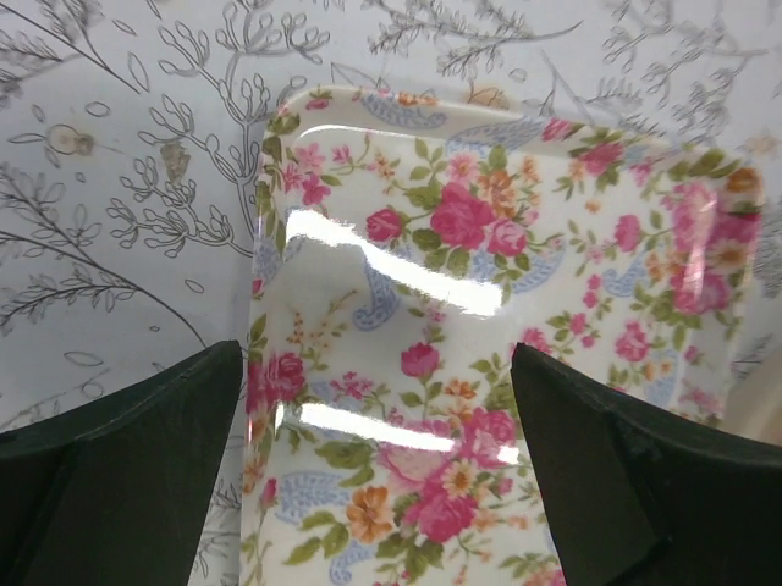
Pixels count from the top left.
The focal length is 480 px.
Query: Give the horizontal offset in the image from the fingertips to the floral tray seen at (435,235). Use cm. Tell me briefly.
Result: About 2.1 cm right.
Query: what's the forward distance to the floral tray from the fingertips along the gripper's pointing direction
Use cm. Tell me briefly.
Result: Approximately 5.2 cm.
